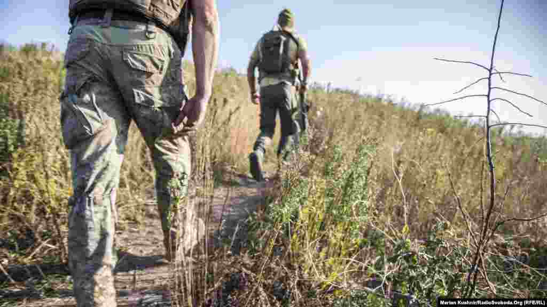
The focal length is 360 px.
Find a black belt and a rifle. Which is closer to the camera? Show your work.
Black belt: at (114, 16), depth: about 137.2 cm
Rifle: at (303, 106), depth: about 364.8 cm
Depths: 137.2 < 364.8
Closer: black belt
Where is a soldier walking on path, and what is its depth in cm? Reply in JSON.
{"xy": [278, 89], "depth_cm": 335.2}
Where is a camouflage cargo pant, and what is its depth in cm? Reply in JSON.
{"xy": [102, 129], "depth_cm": 133.0}
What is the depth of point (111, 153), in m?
1.346
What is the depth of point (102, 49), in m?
1.345
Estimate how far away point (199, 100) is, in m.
1.474
